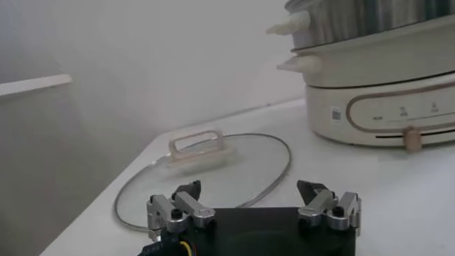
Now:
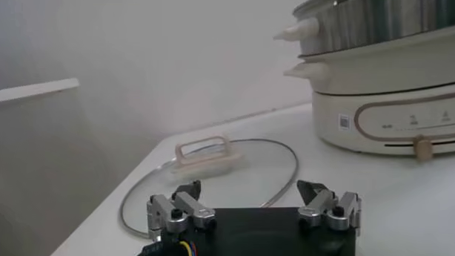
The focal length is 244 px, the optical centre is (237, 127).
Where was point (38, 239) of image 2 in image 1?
[33, 237]
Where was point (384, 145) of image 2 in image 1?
[375, 136]
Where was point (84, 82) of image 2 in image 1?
[79, 79]
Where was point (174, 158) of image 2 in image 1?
[169, 153]
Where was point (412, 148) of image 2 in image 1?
[402, 139]
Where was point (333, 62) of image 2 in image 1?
[325, 55]
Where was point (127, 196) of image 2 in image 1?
[122, 191]
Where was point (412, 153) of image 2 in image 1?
[402, 144]
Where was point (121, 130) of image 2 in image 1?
[115, 127]
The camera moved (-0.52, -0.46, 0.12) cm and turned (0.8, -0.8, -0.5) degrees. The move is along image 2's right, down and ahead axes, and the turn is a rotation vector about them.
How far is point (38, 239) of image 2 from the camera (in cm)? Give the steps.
Same point in image 1: (33, 237)
Lens distortion: small
Without the rotation = (33, 237) rotated by (-0.8, 0.8, 0.5) degrees = (37, 238)
Shift in x = 37 − 38 = -1 px, too small to triangulate
Depth by eye ≈ 90.3 cm
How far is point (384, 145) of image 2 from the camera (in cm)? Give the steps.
Same point in image 1: (375, 136)
Lens distortion: small
Without the rotation = (375, 136) rotated by (-0.8, 0.8, 0.5) degrees = (380, 141)
Shift in x = 380 − 384 = -4 px, too small to triangulate
Depth by eye ≈ 30.9 cm
